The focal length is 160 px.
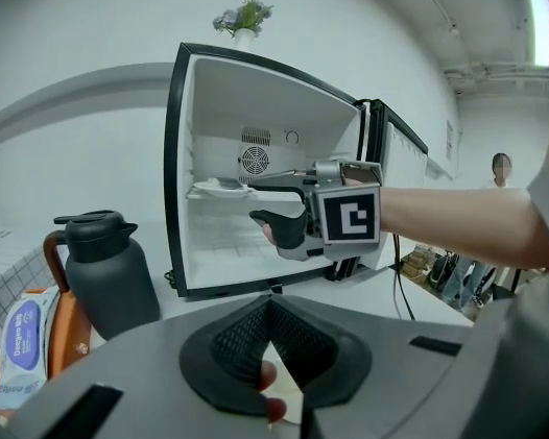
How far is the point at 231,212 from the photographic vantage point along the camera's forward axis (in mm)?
480

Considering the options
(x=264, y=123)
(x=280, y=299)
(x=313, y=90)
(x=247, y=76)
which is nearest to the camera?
(x=280, y=299)

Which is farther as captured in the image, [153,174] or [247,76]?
[153,174]

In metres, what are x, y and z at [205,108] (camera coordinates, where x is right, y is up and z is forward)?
(-0.180, 0.294, 0.343)

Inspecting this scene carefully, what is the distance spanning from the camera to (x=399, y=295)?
1.257 feet

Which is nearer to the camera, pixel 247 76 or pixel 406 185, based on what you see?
pixel 247 76

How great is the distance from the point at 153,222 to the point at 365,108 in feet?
3.03

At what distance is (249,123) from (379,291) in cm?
62.8

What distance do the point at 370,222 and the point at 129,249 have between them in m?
0.30

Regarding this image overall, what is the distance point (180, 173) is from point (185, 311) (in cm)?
27.6

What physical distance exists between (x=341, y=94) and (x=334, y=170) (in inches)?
10.38

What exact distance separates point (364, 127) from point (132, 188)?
96.9 cm

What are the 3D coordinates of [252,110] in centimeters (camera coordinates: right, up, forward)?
(-5.8, 29.8, 37.4)

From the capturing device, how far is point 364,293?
1.285 ft

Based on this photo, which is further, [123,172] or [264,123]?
[123,172]

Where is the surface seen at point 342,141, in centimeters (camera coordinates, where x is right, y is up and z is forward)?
(17.9, 20.3, 37.0)

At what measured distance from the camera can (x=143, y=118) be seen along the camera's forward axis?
538 millimetres

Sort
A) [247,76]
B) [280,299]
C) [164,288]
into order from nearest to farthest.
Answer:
1. [280,299]
2. [247,76]
3. [164,288]

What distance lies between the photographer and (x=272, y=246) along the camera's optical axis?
481 mm

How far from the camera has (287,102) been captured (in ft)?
1.07

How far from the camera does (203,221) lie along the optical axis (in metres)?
0.45

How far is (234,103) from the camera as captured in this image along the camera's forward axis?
334 mm

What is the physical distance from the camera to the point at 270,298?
99 mm
